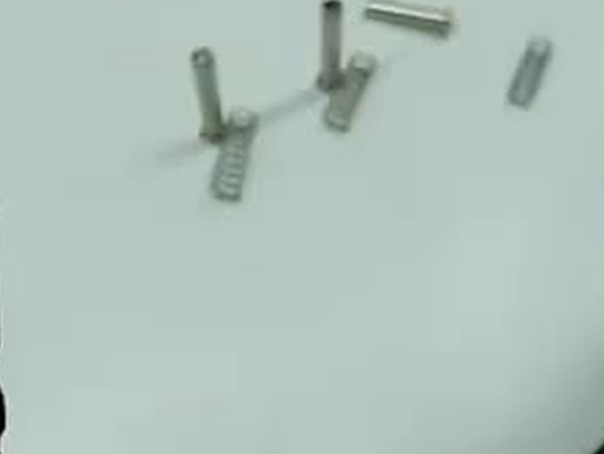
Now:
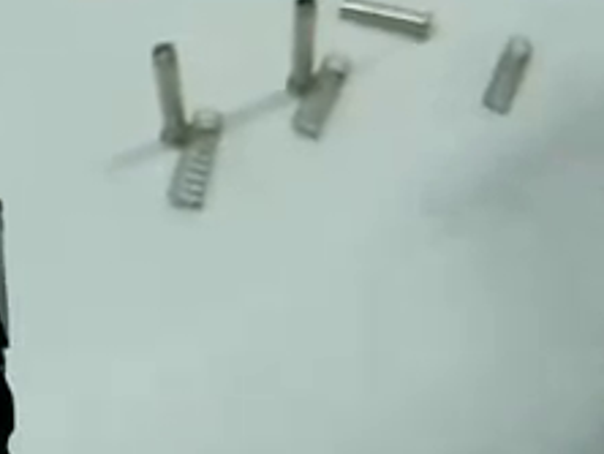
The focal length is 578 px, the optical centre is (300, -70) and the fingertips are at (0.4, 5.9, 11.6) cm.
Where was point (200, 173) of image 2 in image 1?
[238, 167]
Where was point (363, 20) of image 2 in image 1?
[387, 19]
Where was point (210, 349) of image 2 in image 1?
[247, 331]
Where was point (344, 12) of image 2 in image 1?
[368, 12]
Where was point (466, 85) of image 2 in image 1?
[489, 81]
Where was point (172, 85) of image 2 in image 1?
[210, 86]
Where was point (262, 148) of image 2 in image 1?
[294, 142]
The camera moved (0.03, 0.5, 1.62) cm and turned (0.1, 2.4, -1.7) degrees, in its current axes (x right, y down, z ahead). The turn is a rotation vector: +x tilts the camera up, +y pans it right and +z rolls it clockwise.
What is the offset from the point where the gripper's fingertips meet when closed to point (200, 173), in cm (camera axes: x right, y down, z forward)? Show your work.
In image 1: (238, 167)
Lens distortion: too large to triangulate
Depth by eye ≈ 25.5 cm
Right of the camera ≈ -4.8 cm
Down from the camera ≈ 11.6 cm
Offset = (right, down, depth) − fingertips = (-4.8, 11.6, 25.5) − (0.4, 5.9, 11.6) = (-5.2, 5.7, 13.9) cm
Between the fingers? no
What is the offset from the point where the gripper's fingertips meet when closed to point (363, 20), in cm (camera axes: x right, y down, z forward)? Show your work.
In image 1: (387, 19)
Lens distortion: small
With the camera's turn undone = (387, 19) rotated by (-0.1, -2.4, 1.7) degrees = (360, 22)
Shift in x = 360 − 363 = -3 px, too small to triangulate
Depth by eye ≈ 36.3 cm
Right of the camera = (x − centre x) × depth ÷ focal length = (363 − 300) × 36.3 ÷ 578 = 4.0 cm
Down from the camera = (y − centre y) × depth ÷ focal length = (20 − (-70)) × 36.3 ÷ 578 = 5.7 cm
Offset = (right, down, depth) − fingertips = (4.0, 5.7, 36.3) − (0.4, 5.9, 11.6) = (3.6, -0.2, 24.7) cm
Between the fingers? no
